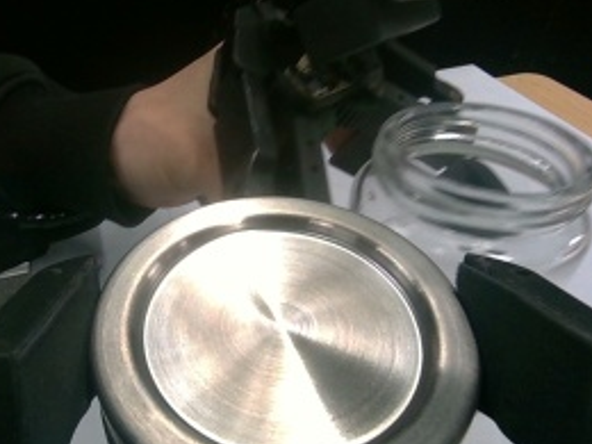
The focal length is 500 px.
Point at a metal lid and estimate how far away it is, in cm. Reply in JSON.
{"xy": [283, 360], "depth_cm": 8.0}
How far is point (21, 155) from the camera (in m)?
0.247
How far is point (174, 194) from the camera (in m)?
0.230
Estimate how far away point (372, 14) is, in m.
0.141
